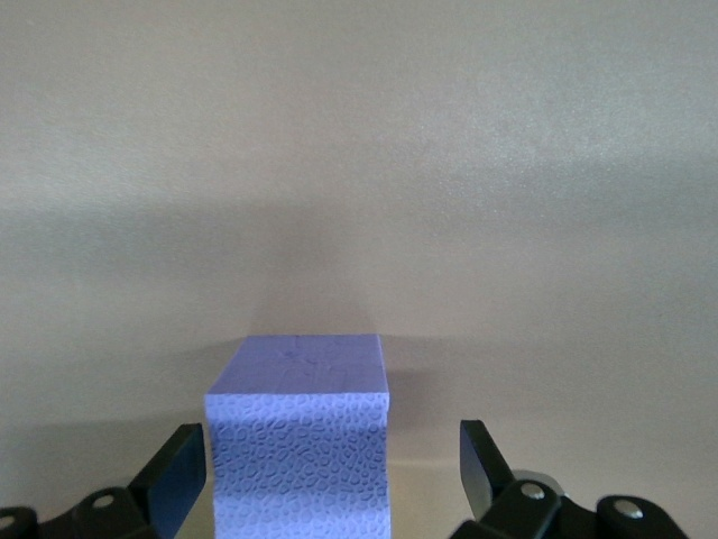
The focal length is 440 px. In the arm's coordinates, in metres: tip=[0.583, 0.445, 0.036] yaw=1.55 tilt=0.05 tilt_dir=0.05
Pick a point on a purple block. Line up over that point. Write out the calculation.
Purple block: at (297, 404)
Spot straight below the gripper: (333, 429)
Offset right in the image ≈ -0.009 m
Offset up in the image ≈ 0.022 m
Image right, in the arm's axes = (cos(yaw), sin(yaw)) = (cos(1.55), sin(1.55)) = (0.021, 1.000)
Image up, in the arm's axes = (-sin(yaw), cos(yaw)) = (-1.000, 0.021)
Move = offset right × image right + offset up × image up = -0.009 × (0.021, 1.000) + 0.022 × (-1.000, 0.021) = (-0.022, -0.009) m
Target = tip + move = (0.583, 0.445) + (-0.022, -0.009) = (0.561, 0.436) m
Distance to move = √((-0.022)² + (-0.009)²) = 0.024 m
Lined up before the move (within 0.02 m)? 0.024 ≥ 0.02, so no
